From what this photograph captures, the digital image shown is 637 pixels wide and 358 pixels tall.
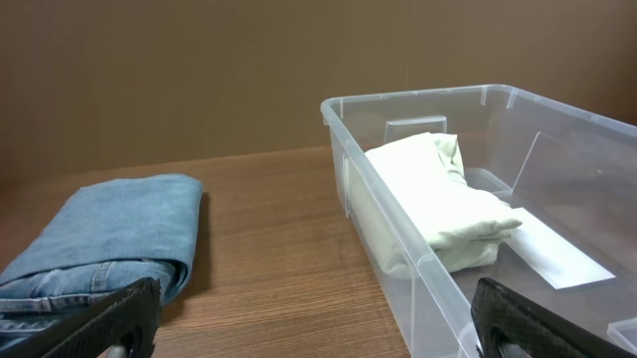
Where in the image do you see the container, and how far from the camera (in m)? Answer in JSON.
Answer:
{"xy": [419, 96], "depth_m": 0.442}

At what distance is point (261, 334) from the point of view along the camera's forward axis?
27.7 cm

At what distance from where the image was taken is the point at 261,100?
57.0 centimetres

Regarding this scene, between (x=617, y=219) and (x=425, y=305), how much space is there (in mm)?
271

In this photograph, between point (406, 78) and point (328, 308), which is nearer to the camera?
point (328, 308)

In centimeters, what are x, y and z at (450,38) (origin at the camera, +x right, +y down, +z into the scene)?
(23.0, -25.1, 56.9)

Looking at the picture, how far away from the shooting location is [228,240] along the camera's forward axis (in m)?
0.392

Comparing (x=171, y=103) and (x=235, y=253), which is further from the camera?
(x=171, y=103)

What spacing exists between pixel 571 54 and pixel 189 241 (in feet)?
2.472

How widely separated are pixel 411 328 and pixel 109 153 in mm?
577

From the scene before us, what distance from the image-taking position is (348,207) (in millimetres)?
409

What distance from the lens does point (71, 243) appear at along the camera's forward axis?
0.333 meters

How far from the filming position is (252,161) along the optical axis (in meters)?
0.582

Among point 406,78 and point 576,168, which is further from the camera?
point 406,78

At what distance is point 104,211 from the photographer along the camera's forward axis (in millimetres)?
384

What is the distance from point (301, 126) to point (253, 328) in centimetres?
39.7

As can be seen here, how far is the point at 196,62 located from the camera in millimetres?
522

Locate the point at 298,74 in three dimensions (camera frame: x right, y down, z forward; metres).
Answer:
(-0.039, -0.183, 0.558)
